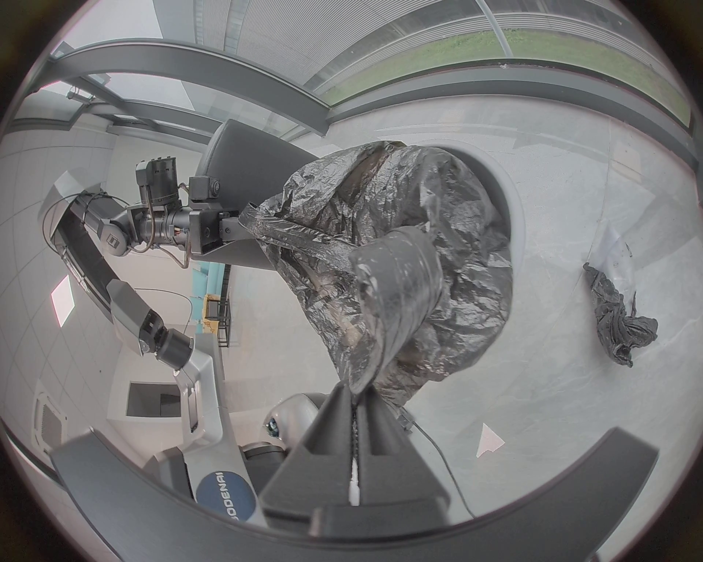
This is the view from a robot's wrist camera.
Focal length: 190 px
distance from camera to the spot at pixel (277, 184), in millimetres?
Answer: 312 mm.
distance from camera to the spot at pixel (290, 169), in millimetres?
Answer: 321 mm.
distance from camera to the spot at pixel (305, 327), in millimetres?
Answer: 885 mm.
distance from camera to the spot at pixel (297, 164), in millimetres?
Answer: 330 mm.
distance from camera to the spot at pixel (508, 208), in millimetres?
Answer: 118 mm.
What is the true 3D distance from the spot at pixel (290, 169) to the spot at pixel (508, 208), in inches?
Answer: ~13.8 in
